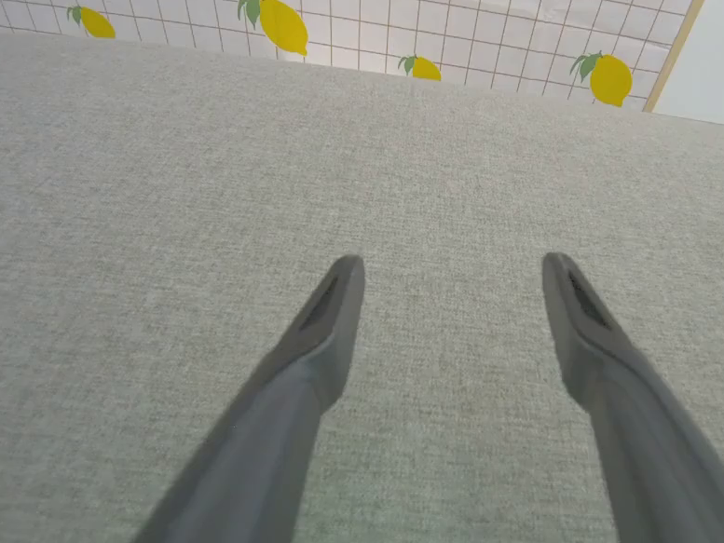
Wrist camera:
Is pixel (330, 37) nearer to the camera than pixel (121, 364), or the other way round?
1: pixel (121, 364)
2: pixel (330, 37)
1

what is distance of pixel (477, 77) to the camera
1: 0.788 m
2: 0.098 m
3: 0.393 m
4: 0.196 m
1

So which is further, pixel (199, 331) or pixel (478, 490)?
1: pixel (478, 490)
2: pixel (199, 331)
2

